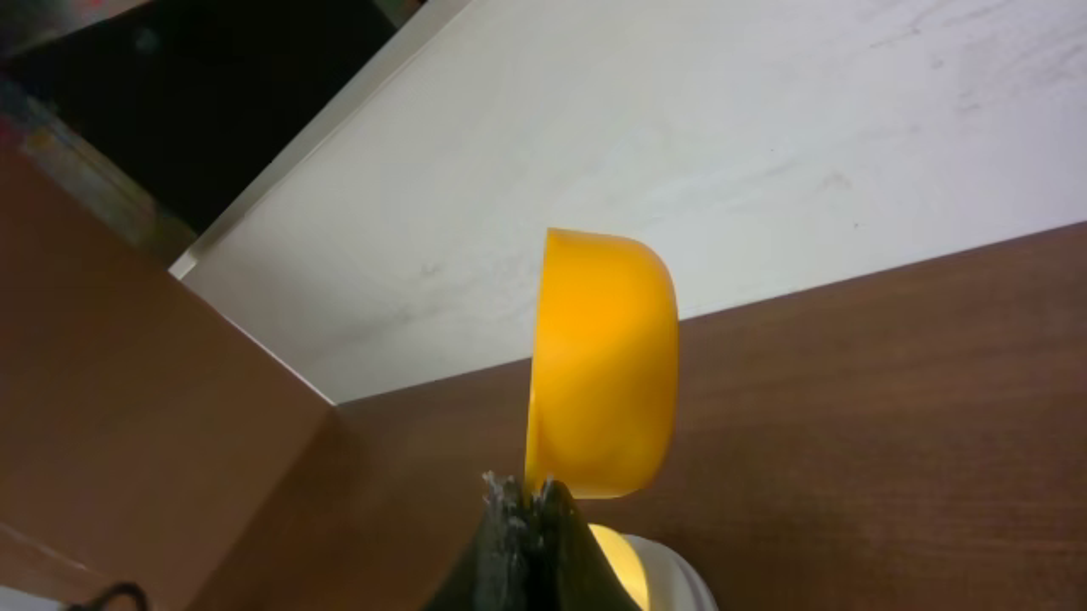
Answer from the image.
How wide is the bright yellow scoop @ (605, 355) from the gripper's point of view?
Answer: I'd say 2.9 cm.
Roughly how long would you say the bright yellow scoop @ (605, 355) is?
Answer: 5.5 cm end to end.
